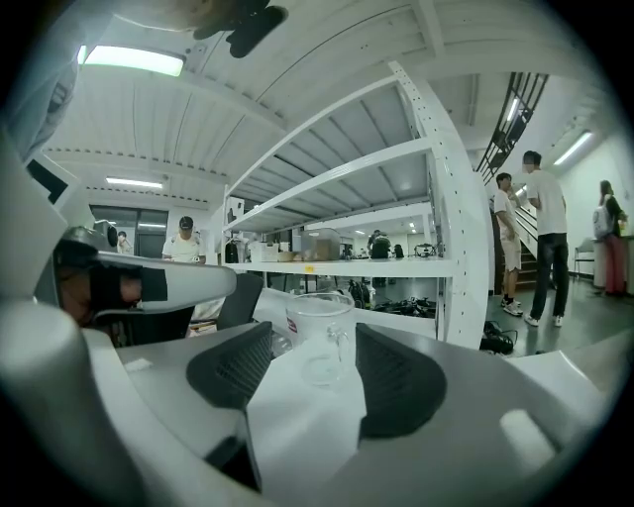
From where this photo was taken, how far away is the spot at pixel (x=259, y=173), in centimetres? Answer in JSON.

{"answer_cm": 120.4}

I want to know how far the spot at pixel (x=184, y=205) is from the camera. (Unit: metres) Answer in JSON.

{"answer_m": 3.368}

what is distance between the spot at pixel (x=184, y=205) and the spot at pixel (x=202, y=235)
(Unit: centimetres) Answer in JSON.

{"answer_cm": 101.8}

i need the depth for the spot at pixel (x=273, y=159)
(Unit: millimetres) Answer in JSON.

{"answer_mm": 1035}

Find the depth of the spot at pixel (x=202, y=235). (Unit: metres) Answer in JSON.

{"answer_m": 3.743}

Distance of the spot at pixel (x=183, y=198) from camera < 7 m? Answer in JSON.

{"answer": true}

